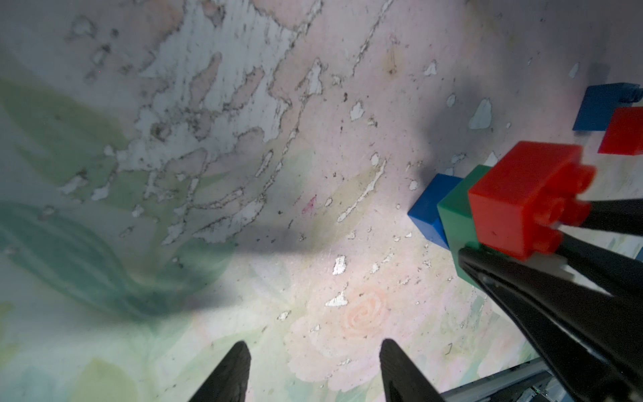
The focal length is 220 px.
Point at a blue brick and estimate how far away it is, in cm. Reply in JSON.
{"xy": [423, 214], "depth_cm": 13.4}
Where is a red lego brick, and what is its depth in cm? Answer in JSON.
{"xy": [523, 197], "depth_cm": 7.8}
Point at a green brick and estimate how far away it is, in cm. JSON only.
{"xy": [454, 208], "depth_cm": 10.5}
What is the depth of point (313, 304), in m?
0.13
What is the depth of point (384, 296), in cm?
15.8
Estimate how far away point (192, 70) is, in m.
0.08
